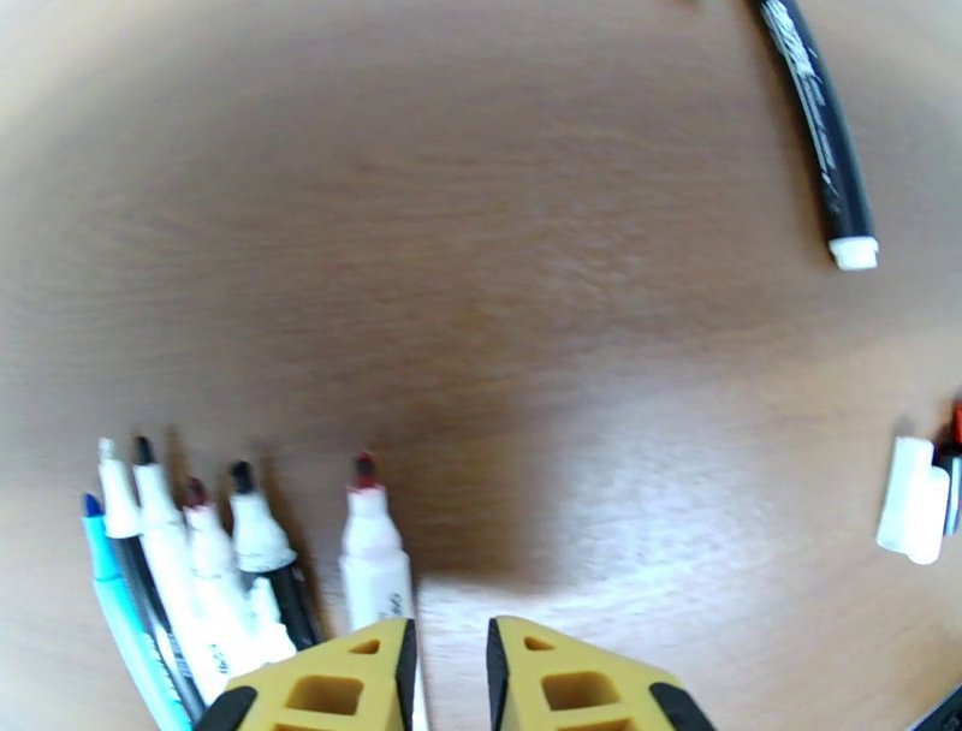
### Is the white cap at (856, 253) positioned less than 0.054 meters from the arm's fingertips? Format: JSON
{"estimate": false}

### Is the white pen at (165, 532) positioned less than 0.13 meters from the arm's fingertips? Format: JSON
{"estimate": true}

